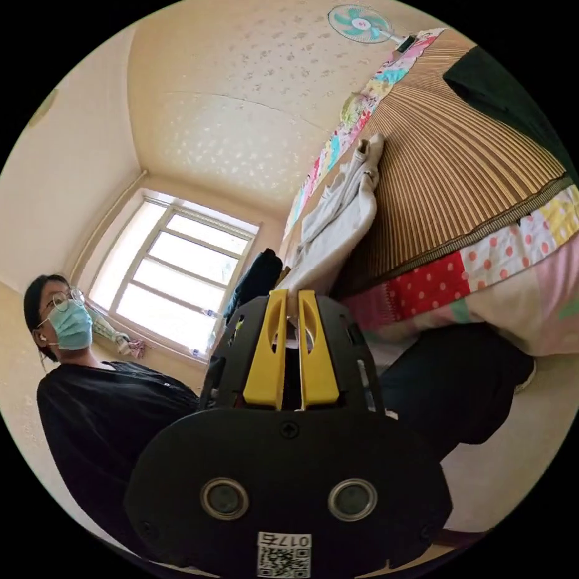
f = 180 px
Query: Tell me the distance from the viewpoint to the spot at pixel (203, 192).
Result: 218 cm
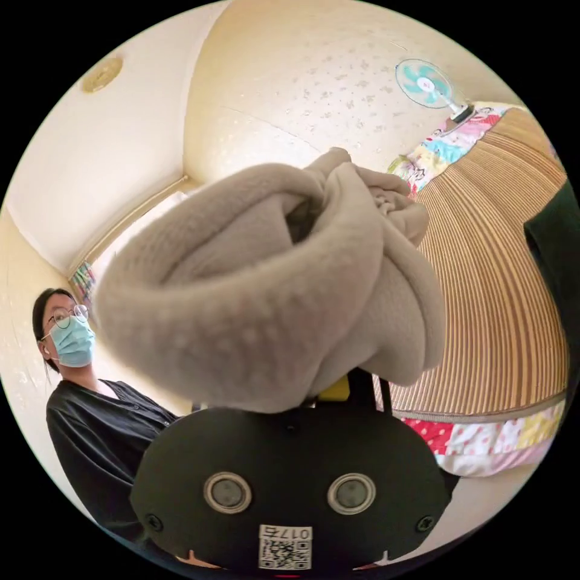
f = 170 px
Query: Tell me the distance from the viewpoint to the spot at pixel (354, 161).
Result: 124 cm
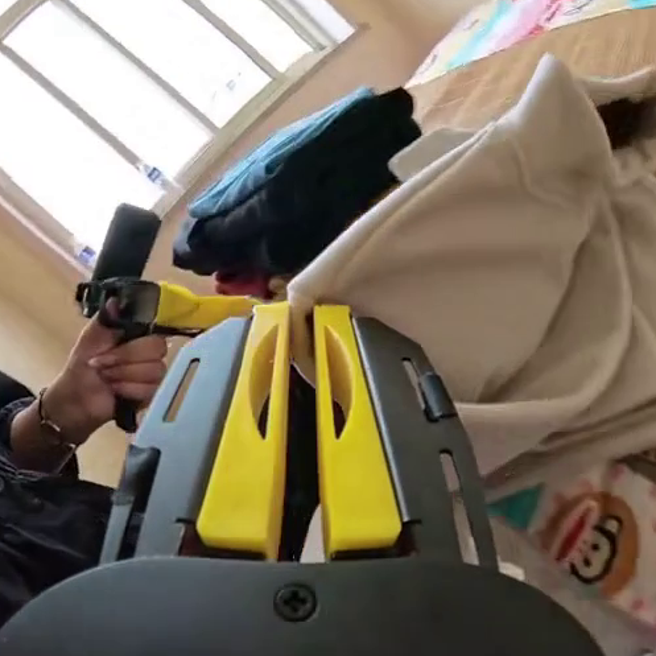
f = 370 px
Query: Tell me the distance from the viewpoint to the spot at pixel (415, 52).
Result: 178 cm
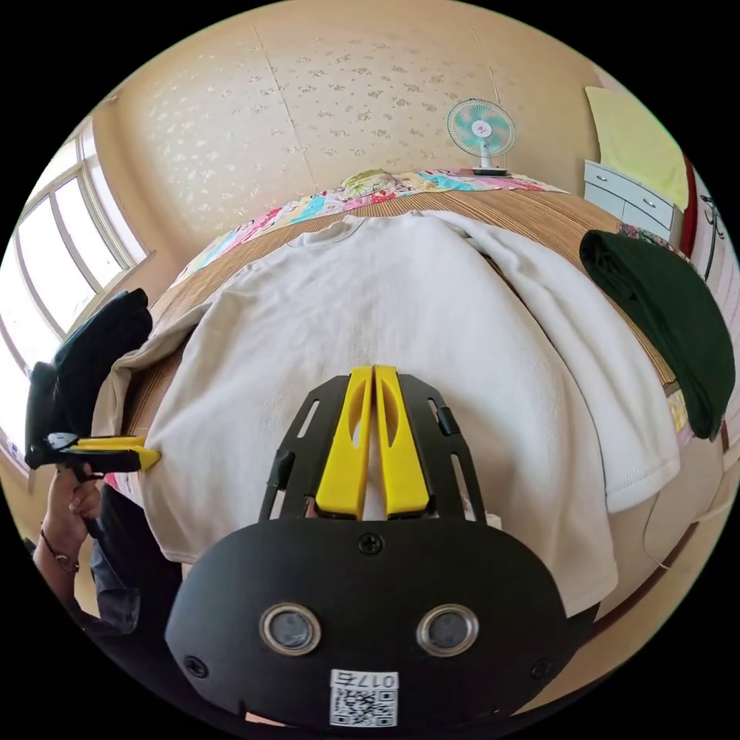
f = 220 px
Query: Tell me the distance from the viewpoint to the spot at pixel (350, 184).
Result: 97 cm
